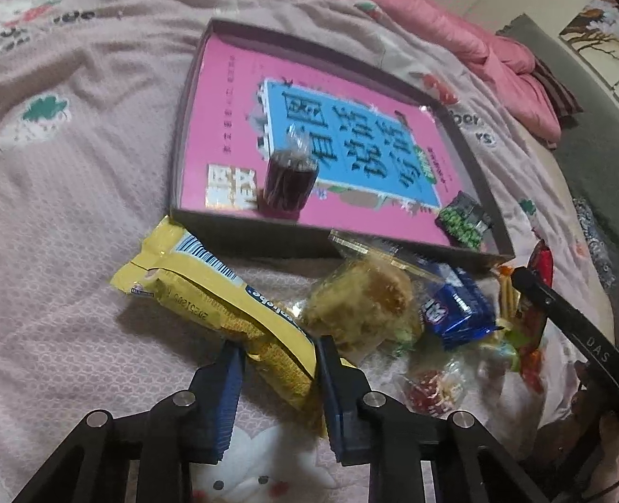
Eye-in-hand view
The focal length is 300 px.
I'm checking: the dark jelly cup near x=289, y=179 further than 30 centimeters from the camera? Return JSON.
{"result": false}

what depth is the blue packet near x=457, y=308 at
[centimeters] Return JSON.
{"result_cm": 16.2}

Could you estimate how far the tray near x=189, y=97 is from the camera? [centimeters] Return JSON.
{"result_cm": 15.6}

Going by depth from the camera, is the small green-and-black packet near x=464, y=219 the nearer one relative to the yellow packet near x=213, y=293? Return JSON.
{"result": false}

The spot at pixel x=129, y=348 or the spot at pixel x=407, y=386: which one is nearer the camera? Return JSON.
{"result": "spot at pixel x=129, y=348"}

